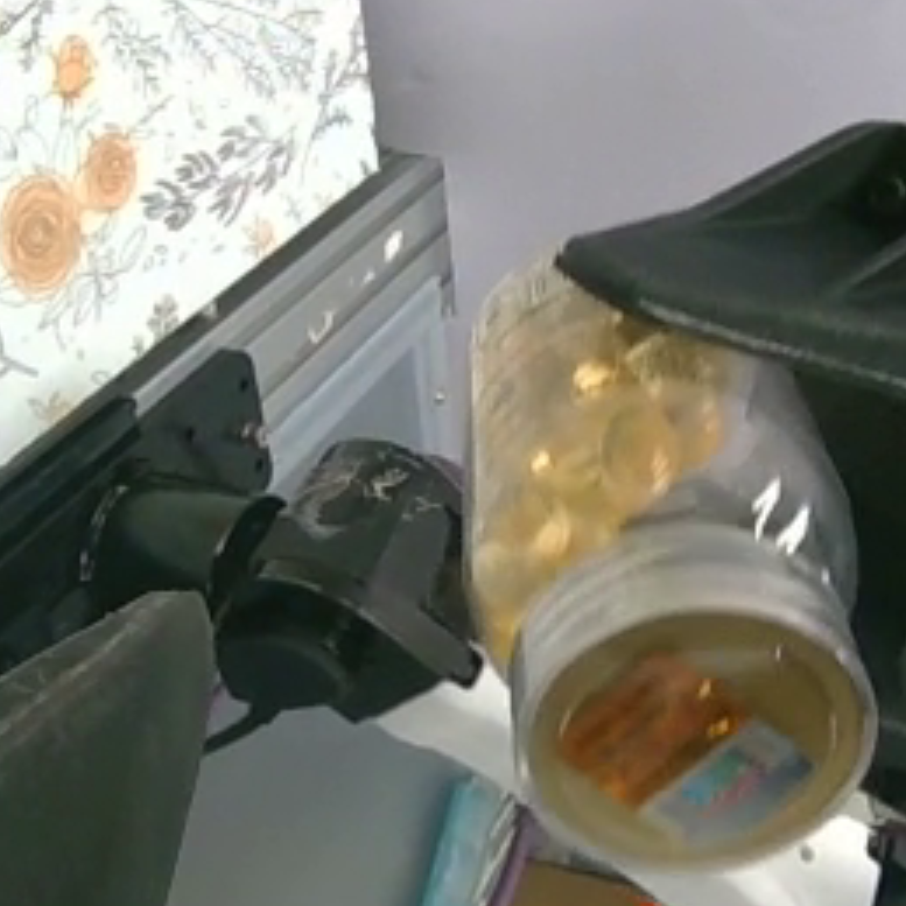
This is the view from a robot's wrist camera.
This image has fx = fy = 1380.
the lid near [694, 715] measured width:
0.038 meters
